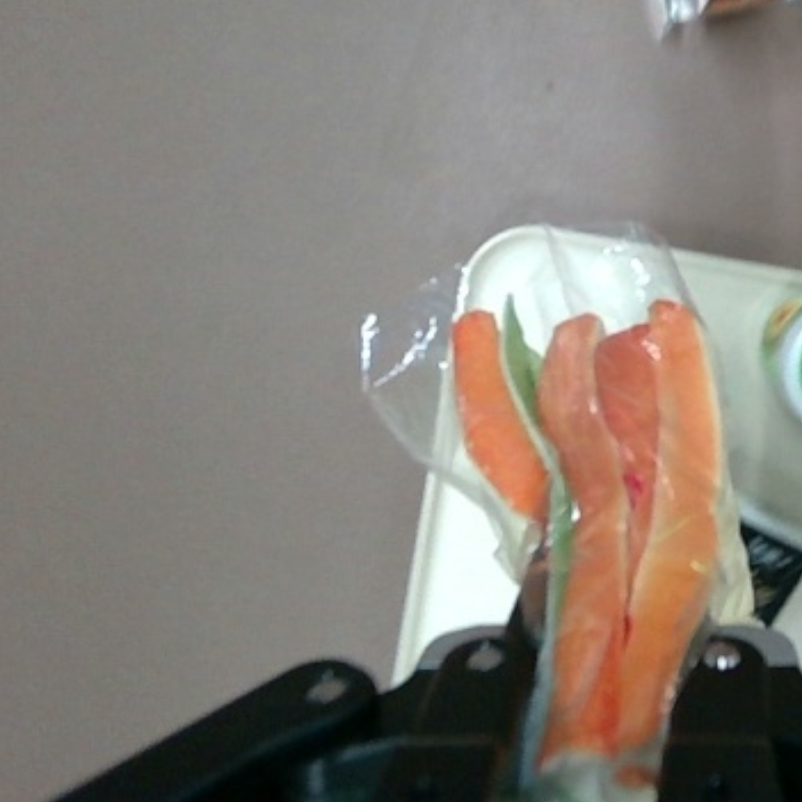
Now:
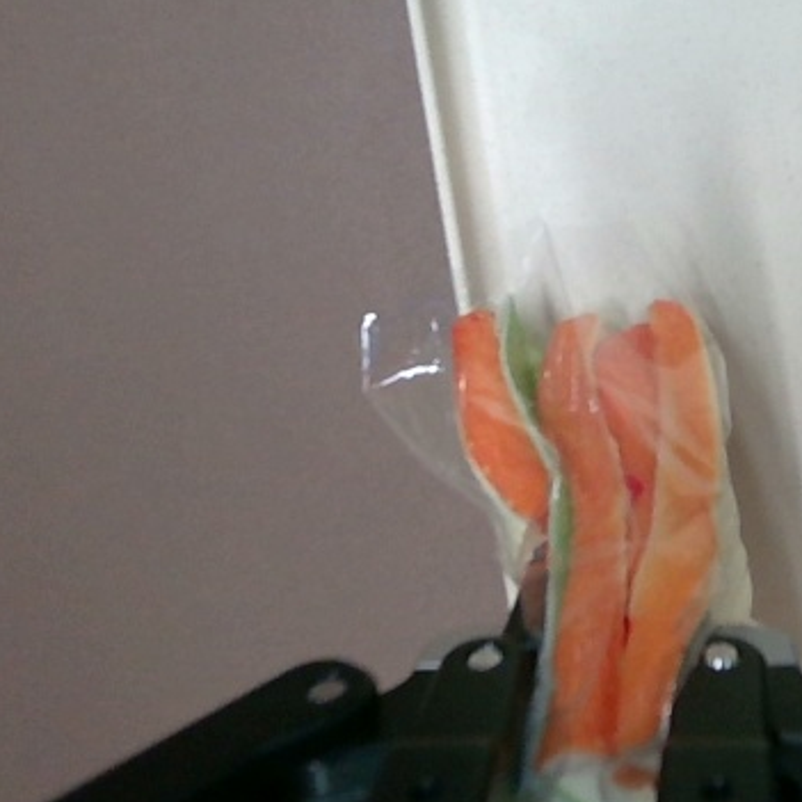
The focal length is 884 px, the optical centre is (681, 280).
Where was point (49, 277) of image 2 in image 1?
[213, 365]
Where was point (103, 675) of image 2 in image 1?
[161, 585]
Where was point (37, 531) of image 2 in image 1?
[154, 496]
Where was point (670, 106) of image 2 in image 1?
hidden
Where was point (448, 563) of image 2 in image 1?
[378, 577]
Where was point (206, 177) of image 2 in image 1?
[320, 342]
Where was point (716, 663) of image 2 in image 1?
on the gripper
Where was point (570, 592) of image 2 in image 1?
moved
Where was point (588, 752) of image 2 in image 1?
moved
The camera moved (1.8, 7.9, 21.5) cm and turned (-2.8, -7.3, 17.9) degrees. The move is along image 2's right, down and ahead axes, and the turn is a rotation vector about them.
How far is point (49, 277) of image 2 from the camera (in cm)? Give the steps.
In image 1: (213, 365)
Lens distortion: too large to triangulate
Depth by eye ~ 22.9 cm
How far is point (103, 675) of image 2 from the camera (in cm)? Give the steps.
In image 1: (161, 585)
Lens distortion: too large to triangulate
Depth by eye ~ 24.1 cm
